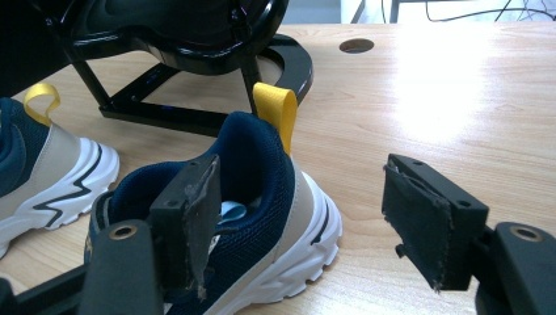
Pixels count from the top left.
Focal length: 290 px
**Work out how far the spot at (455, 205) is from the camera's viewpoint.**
roughly 6.7 centimetres

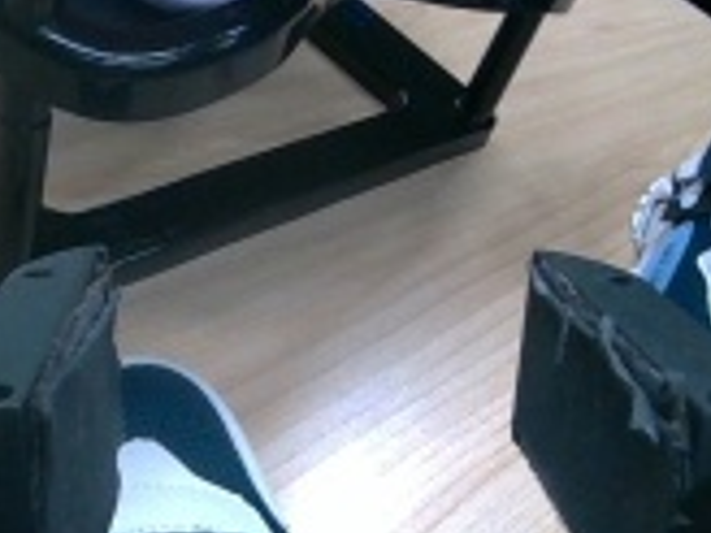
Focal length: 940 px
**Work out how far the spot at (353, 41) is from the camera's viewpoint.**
roughly 47.0 centimetres

